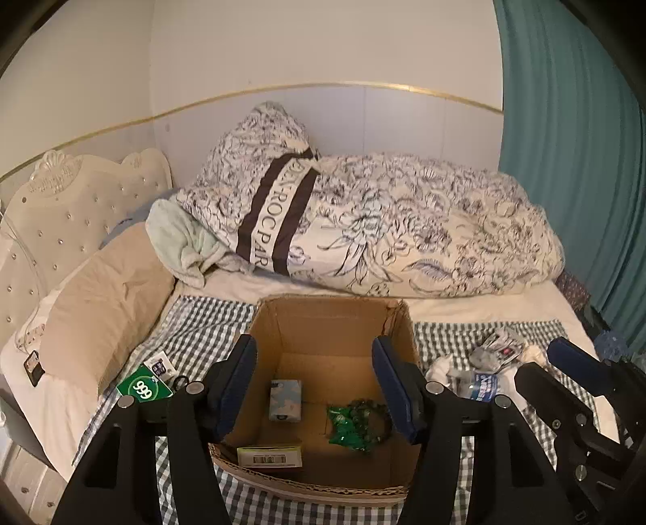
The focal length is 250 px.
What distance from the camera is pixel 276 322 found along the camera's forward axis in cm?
42.2

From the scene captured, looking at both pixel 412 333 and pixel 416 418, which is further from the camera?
pixel 412 333

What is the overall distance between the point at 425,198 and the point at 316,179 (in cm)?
33.2

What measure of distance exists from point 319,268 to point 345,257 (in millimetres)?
64

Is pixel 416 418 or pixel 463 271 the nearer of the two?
pixel 416 418

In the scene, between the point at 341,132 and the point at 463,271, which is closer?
the point at 463,271

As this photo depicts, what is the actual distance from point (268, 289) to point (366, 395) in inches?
14.80

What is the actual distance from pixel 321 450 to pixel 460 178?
33.83 inches

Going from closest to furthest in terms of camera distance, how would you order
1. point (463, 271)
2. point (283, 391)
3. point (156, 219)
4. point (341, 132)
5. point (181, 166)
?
point (283, 391), point (463, 271), point (156, 219), point (341, 132), point (181, 166)

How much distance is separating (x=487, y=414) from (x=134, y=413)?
0.121m

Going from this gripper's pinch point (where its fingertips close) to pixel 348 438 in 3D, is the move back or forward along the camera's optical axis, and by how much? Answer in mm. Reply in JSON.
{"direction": "forward", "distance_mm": 177}

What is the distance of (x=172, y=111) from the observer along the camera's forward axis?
1128 millimetres

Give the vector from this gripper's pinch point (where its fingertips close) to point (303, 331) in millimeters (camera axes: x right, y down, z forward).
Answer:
(-17, 60, 299)

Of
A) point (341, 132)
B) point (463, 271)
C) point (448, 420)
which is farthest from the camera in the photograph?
point (341, 132)

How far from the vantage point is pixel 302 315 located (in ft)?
1.338

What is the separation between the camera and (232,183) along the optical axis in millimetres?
695

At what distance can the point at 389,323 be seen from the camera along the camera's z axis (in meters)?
0.390

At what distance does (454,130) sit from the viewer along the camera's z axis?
914 mm

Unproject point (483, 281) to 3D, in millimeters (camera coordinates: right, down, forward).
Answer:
(442, 10, 535)

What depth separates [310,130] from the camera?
1093 millimetres

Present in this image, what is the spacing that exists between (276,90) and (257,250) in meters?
0.981

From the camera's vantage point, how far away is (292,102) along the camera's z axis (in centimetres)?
102.2

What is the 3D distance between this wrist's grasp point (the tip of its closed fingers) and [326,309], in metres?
0.265

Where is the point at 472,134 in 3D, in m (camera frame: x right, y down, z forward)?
(0.789, -0.706, 0.891)

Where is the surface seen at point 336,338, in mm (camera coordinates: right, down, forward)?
(42, 108, 431)

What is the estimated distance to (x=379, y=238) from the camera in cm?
55.6

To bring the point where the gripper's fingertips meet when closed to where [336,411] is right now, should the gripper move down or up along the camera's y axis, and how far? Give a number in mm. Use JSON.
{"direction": "down", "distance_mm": 176}
